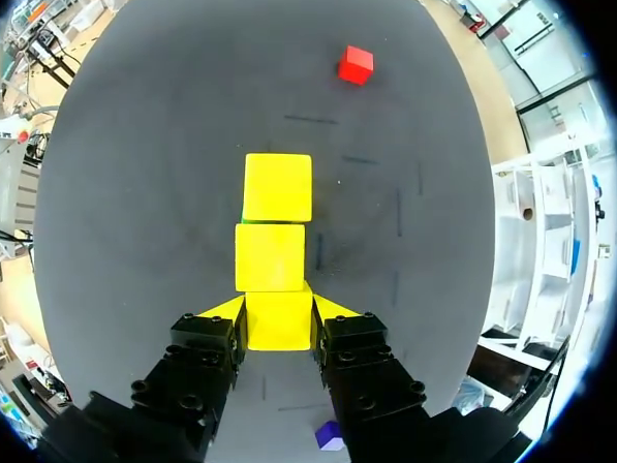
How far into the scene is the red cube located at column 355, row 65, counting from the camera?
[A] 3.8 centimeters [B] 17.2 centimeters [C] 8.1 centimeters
B
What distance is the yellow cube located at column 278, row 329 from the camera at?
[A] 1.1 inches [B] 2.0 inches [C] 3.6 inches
C
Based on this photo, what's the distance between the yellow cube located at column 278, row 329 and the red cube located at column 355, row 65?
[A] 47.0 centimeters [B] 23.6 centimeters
B
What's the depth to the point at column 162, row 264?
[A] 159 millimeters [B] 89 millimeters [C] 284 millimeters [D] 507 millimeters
A
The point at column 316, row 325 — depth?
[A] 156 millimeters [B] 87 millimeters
B
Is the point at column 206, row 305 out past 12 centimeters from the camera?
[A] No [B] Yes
B
